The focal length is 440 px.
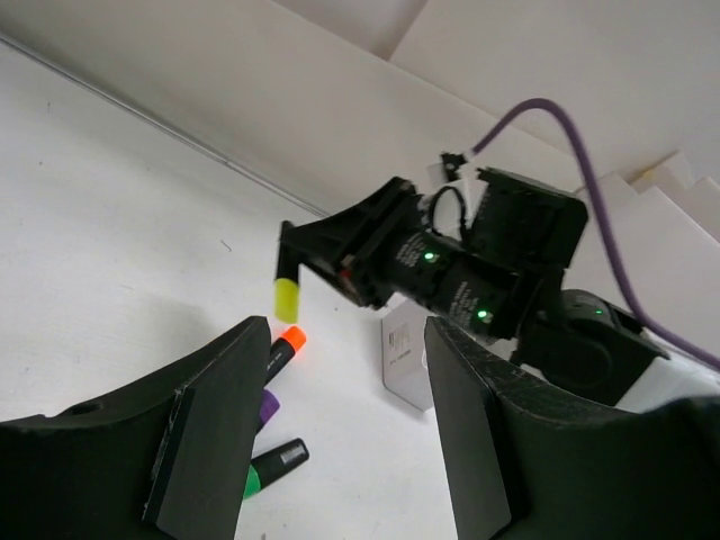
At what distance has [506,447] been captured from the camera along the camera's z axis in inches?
2.58

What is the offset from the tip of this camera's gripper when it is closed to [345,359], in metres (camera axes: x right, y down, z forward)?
(-0.017, 0.094, 0.438)

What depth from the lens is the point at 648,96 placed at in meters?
0.756

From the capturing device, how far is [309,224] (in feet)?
1.303

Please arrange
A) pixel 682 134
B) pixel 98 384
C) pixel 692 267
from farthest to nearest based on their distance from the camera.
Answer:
pixel 682 134
pixel 692 267
pixel 98 384

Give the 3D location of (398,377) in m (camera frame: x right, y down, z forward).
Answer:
(0.049, 0.138, 0.604)

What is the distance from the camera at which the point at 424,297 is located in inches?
13.15

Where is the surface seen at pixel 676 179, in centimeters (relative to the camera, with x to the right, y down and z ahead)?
(65.0, -20.1, 90.2)

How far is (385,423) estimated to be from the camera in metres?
0.570

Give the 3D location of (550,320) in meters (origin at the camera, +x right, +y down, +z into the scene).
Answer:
(0.123, 0.029, 0.287)

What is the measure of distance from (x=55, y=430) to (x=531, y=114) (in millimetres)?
812

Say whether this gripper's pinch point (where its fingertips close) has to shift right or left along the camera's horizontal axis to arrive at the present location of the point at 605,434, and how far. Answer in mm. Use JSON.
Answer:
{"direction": "right", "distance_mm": 30}

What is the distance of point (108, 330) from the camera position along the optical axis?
1.217 ft

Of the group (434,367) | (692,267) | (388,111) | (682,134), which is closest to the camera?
(434,367)

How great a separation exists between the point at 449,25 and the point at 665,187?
0.627 meters

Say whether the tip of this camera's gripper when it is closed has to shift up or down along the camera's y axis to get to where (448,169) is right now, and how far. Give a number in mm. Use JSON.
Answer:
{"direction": "up", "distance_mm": 110}

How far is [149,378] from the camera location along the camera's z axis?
92 mm

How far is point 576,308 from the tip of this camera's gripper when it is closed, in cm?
20.7

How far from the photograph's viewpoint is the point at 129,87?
0.566m

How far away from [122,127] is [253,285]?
24.8cm

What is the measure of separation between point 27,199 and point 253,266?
24.1 cm

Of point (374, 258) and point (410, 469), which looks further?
point (410, 469)

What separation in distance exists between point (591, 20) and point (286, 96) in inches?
17.60

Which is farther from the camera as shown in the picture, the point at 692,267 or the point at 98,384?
the point at 692,267

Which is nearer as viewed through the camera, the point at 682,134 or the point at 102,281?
the point at 102,281

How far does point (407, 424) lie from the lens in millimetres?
606

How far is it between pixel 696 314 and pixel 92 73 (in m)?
0.994
